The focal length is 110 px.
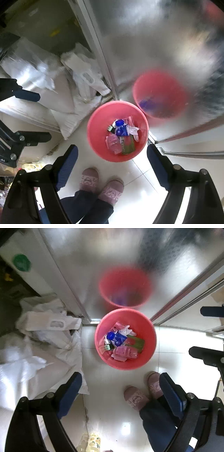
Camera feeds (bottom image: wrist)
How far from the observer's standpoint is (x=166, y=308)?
1.127 feet

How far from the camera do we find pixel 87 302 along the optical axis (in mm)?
331

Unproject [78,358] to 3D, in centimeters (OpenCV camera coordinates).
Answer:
(-14.7, 8.1, 44.7)

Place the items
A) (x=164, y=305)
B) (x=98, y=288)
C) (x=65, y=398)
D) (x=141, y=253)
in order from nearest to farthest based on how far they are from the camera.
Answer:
1. (x=65, y=398)
2. (x=141, y=253)
3. (x=98, y=288)
4. (x=164, y=305)

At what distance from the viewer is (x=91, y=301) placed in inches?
12.71

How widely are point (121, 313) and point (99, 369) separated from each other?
0.310 m

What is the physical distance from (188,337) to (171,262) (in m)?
0.612

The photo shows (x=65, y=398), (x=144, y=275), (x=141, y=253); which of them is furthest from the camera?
(x=144, y=275)

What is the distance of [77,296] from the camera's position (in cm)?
29.0

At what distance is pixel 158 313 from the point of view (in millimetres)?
396

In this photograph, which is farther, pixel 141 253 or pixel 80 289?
pixel 80 289

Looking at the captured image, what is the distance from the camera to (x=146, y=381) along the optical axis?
0.540 m

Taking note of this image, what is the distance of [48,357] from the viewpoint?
310 mm

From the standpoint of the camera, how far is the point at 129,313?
37.6cm

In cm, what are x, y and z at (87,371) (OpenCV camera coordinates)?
(-13.0, 16.5, 53.5)

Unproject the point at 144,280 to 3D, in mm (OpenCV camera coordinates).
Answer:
(71, -138, 212)

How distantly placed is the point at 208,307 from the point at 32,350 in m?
0.392

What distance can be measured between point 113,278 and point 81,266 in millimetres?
79

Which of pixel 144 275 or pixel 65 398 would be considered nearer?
pixel 65 398

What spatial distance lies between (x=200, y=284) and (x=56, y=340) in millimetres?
468

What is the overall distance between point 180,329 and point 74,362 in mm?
647

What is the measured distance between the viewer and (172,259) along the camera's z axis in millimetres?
128

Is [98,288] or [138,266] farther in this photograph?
[98,288]
